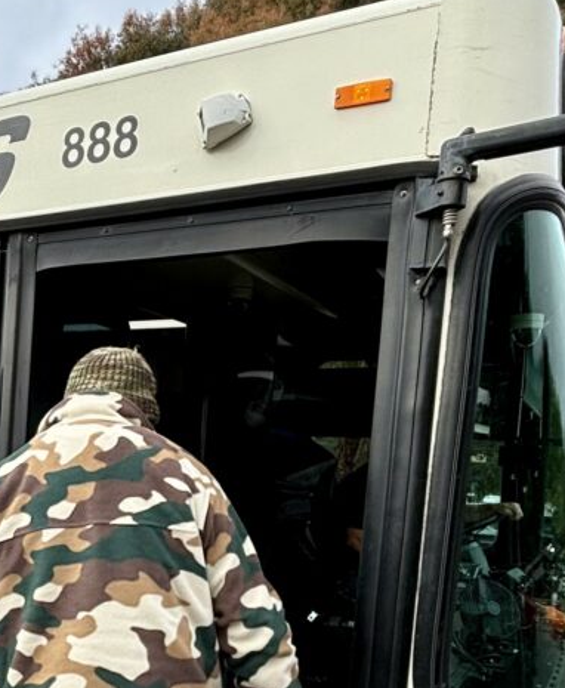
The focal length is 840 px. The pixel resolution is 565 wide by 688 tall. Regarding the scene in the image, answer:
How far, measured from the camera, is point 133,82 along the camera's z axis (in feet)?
7.65

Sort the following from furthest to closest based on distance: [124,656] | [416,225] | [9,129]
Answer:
[9,129], [416,225], [124,656]

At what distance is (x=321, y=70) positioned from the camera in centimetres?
204

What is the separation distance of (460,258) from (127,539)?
0.90 m

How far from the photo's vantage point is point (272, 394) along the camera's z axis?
14.0ft

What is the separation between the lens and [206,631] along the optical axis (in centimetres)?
172

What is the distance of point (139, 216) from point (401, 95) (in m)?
0.73

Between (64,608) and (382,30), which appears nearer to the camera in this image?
(64,608)

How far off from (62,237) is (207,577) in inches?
43.6

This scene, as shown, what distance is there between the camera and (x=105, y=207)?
7.48ft

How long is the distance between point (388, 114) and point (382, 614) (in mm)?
1074

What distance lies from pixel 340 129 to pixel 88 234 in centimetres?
77

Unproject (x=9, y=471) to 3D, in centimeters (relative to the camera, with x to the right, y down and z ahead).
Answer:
(-60, 28, 181)

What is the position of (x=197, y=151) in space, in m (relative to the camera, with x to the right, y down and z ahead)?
(-0.21, -0.45, 2.17)

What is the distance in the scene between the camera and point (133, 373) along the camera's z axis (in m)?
2.00

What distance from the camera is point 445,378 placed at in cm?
178

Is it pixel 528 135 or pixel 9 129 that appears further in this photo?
pixel 9 129

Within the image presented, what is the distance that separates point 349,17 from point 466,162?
48cm

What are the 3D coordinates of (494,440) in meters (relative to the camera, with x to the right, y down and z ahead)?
(0.45, 0.21, 1.81)

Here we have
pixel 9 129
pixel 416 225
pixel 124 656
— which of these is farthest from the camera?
pixel 9 129

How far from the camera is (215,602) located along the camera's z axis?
1764 millimetres

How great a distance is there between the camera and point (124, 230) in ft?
7.46

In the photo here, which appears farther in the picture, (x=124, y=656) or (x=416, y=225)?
(x=416, y=225)
